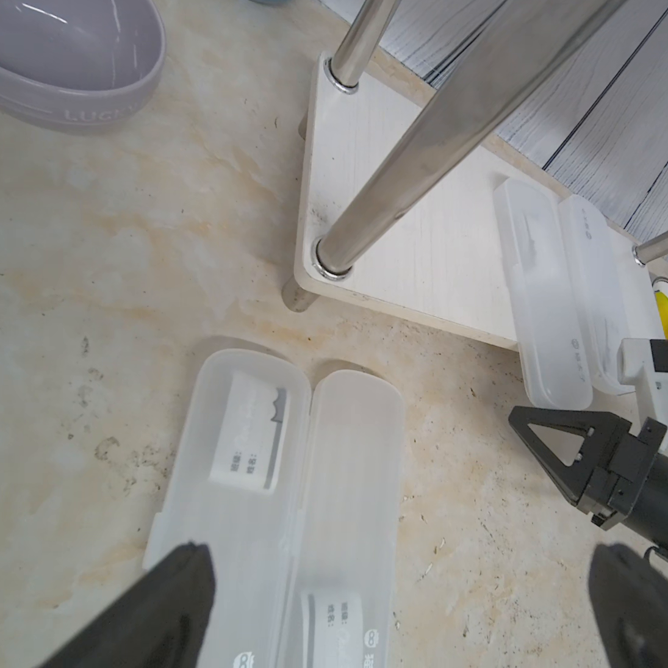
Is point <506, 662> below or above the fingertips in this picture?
In the picture, point <506, 662> is below the fingertips.
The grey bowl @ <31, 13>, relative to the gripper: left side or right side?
It's left for the grey bowl @ <31, 13>.
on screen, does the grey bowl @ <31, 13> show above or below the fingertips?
In the photo, the grey bowl @ <31, 13> is above the fingertips.
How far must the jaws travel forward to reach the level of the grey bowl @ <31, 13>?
Close to 9.4 inches.
